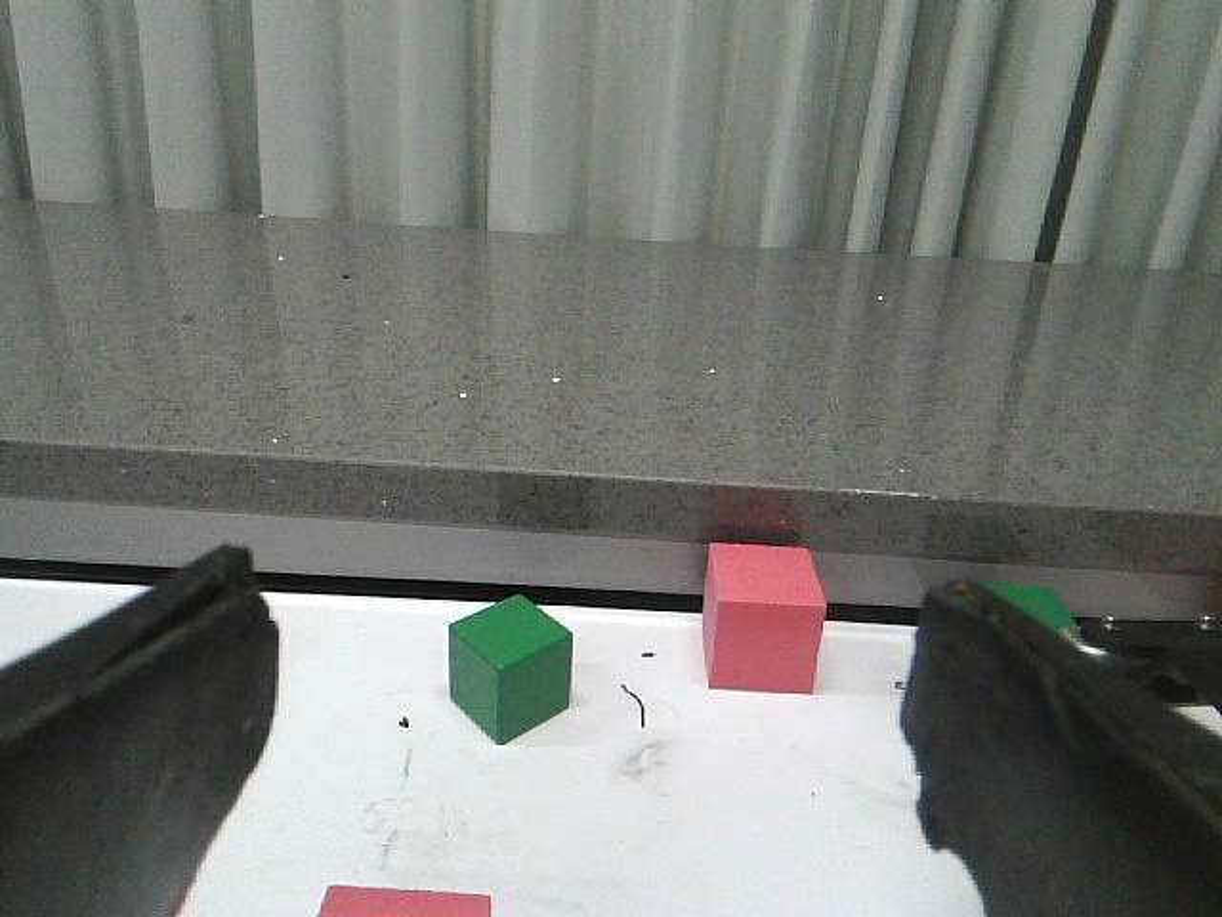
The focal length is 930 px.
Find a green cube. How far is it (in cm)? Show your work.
Pixel: (510, 654)
Edges: (451, 696), (571, 636)
Span in the image = √((571 − 451)² + (696 − 636)²) = 134 px
True span ≈ 7.4 cm
Depth = focal length × true span / span in the image = 930 × 7.4 / 134 = 51.4 cm
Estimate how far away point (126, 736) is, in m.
0.07
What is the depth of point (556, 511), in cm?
57.5
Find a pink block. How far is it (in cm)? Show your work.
Pixel: (766, 606)
Edges: (758, 690), (769, 547)
Span in the image = √((769 − 758)² + (690 − 547)²) = 143 px
True span ≈ 8.1 cm
Depth = focal length × true span / span in the image = 930 × 8.1 / 143 = 52.7 cm
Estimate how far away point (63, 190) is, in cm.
114.6
